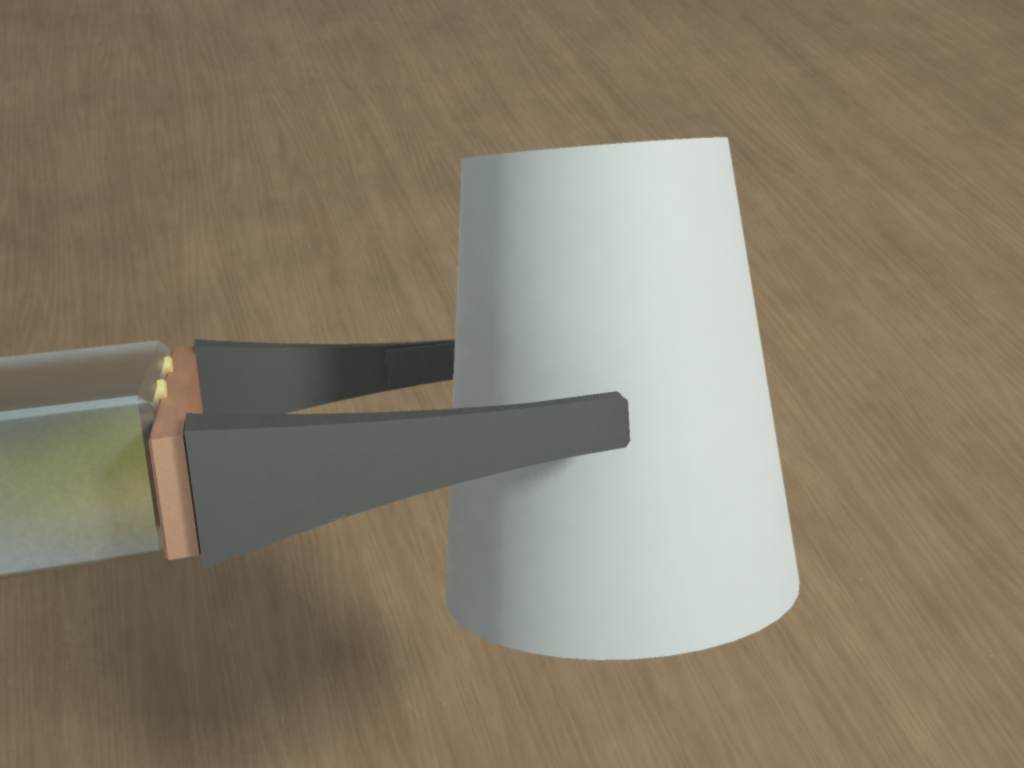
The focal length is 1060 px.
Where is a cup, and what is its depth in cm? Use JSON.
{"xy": [688, 365], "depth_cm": 22.2}
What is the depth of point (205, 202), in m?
0.684
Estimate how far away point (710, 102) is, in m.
0.772
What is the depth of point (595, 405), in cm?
20.3
